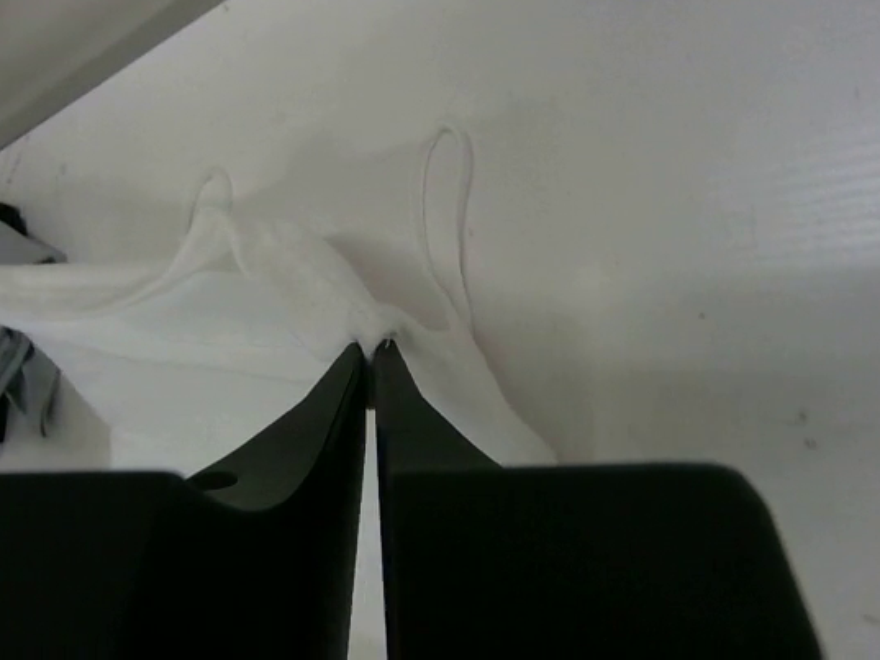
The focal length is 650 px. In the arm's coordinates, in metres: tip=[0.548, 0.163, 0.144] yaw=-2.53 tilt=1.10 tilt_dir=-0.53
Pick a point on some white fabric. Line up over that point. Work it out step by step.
White fabric: pixel (190, 349)
Spot straight below the gripper: (577, 340)
Error right in the image ≈ -0.156 m
Error up in the image ≈ -0.003 m
Image right, in the arm's axes = (cos(yaw), sin(yaw)) = (cos(-2.53), sin(-2.53)) = (-0.819, -0.574)
Image up, in the arm's axes = (-sin(yaw), cos(yaw)) = (0.574, -0.819)
Move = error right × image right + error up × image up = -0.156 × (-0.819, -0.574) + (-0.003) × (0.574, -0.819) = (0.126, 0.092) m
Goal = tip + move = (0.548, 0.163) + (0.126, 0.092) = (0.674, 0.255) m
Length of the move = √(0.126² + 0.092²) = 0.156 m
Lined up before moving (within 0.02 m)? 0.156 ≥ 0.02, so no
